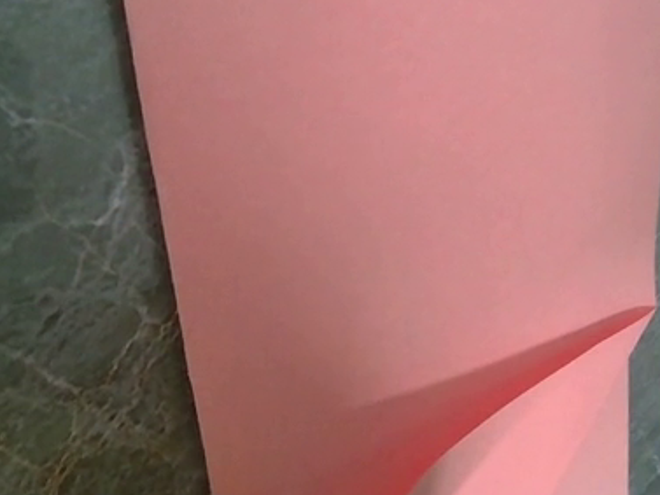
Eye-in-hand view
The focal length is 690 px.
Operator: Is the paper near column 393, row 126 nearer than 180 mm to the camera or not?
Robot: yep
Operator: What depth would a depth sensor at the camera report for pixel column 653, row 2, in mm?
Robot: 130 mm
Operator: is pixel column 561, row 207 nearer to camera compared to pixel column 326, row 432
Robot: nope
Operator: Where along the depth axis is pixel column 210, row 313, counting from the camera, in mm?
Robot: 92 mm
